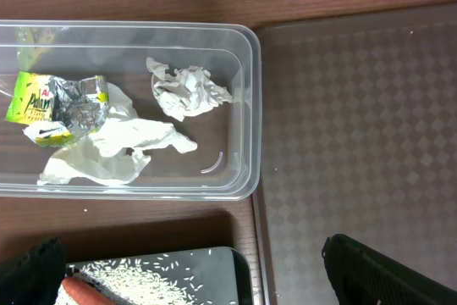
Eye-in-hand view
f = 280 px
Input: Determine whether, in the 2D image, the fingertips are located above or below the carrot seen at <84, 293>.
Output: above
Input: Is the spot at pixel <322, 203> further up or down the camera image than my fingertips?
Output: up
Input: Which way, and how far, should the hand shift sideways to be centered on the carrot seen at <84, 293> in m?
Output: left by 0.111 meters
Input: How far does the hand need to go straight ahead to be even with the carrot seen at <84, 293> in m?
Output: approximately 0.117 meters
